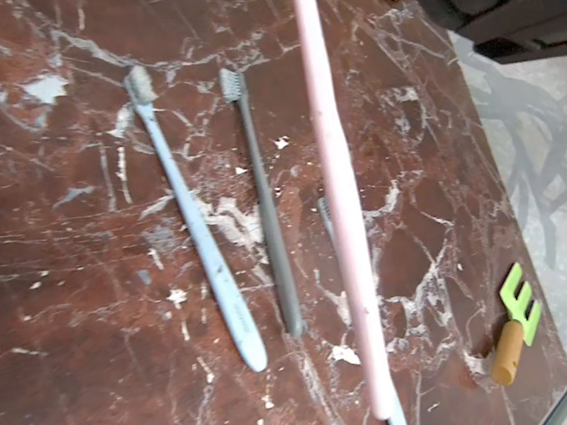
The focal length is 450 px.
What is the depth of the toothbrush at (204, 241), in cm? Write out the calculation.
Physical size ≈ 18.2 cm
Endpoints: (131, 70), (260, 371)
Size in pixels = √((260 - 131)² + (371 - 70)²) = 327 px
Depth = focal length × physical size / size in pixels = 450 × 18.2 / 327 = 25.0 cm
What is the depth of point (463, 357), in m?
0.437
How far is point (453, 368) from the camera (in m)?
0.417
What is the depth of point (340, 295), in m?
0.345
